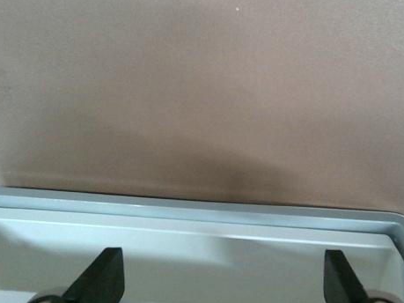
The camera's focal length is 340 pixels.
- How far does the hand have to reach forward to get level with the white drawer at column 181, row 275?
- The white drawer at column 181, row 275 is 1.4 in ahead.
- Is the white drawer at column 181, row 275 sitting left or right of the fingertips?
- Easy: left.
